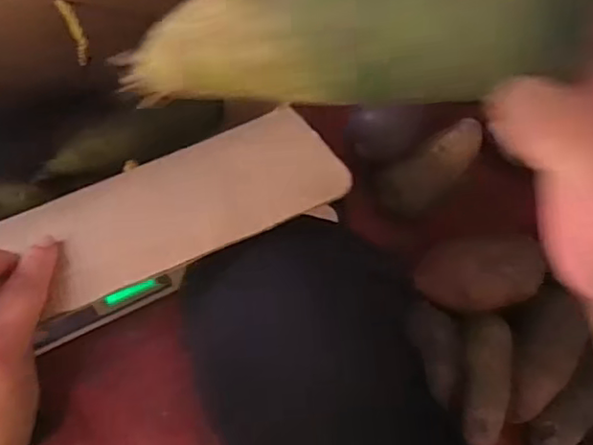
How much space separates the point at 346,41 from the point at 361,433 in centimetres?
28.2

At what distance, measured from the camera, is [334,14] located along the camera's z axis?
0.193 meters

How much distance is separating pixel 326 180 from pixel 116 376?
18.57 inches

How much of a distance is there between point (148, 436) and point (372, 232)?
1.223 ft

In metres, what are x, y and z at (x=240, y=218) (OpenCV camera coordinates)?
(-0.031, -0.002, 0.313)

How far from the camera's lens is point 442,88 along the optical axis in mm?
194

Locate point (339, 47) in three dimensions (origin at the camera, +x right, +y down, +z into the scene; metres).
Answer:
(0.013, -0.057, 0.198)

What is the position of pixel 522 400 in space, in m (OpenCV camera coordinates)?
(0.271, 0.217, 0.734)

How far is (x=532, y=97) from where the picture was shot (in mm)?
190

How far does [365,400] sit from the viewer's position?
0.400 metres

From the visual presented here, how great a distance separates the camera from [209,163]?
350mm

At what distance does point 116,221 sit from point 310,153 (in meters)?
0.115

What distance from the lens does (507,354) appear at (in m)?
0.711

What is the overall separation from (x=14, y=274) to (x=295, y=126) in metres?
0.178

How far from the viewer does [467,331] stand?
2.341ft

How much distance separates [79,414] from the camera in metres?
0.669

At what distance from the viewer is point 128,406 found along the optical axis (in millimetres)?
678

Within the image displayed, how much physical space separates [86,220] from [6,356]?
103 millimetres
